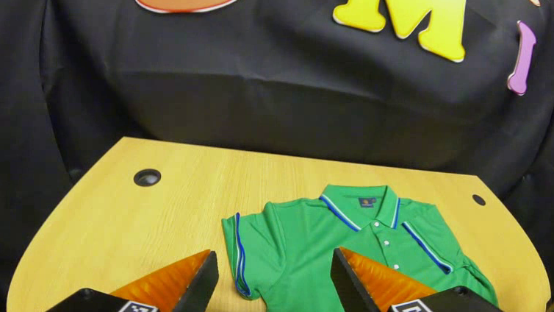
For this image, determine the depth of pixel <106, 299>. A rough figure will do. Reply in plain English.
Relative to the camera, pixel <106, 299> sits at a depth of 60 mm.
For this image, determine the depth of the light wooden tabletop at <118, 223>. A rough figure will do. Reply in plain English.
Relative to the camera, the light wooden tabletop at <118, 223> sits at a depth of 273 mm.
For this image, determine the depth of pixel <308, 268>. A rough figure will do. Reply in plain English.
Relative to the camera, pixel <308, 268> sits at a depth of 262 mm.
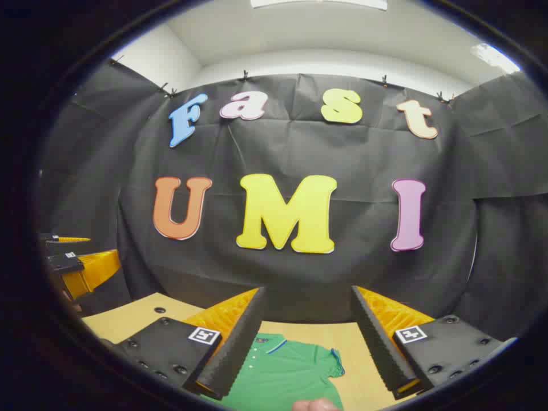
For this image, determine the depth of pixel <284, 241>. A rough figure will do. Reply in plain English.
Relative to the camera, pixel <284, 241> sits at a depth of 617 mm.
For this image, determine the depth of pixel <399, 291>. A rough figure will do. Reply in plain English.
Relative to the camera, pixel <399, 291> sits at a depth of 513 mm.
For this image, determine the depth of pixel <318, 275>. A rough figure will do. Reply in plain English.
Relative to the camera, pixel <318, 275> sits at a depth of 578 mm.
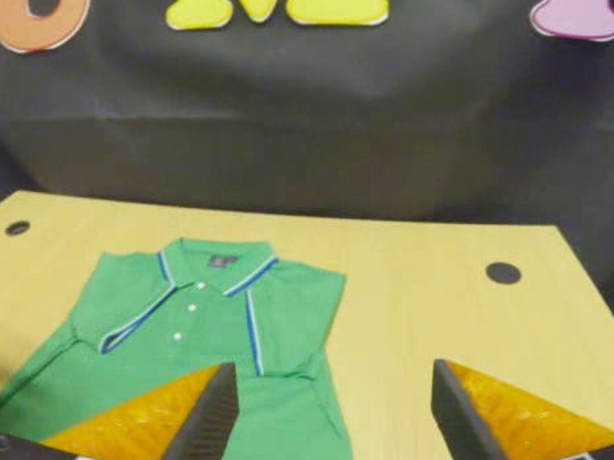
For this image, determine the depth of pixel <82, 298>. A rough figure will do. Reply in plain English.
Relative to the camera, pixel <82, 298> sits at a depth of 510 mm.
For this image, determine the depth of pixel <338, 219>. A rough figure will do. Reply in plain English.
Relative to the camera, pixel <338, 219> sits at a depth of 726 mm.
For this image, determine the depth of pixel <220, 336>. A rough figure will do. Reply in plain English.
Relative to the camera, pixel <220, 336> sits at a depth of 479 mm.
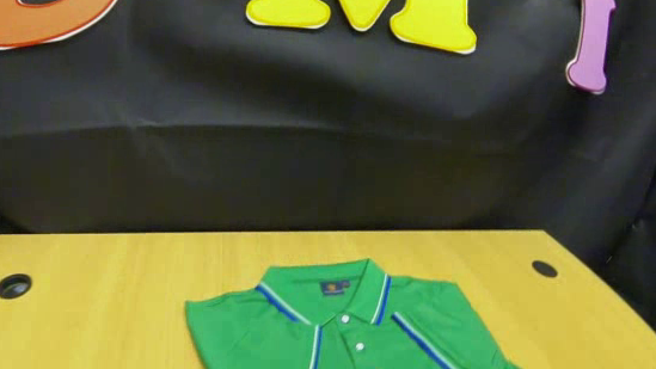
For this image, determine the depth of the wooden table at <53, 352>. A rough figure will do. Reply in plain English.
Relative to the camera, the wooden table at <53, 352> sits at a depth of 270 mm.
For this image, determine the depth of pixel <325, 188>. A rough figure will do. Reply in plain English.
Relative to the camera, pixel <325, 188> sits at a depth of 580 mm.
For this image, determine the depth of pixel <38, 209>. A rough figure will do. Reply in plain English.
Relative to the camera, pixel <38, 209> sits at a depth of 456 mm.
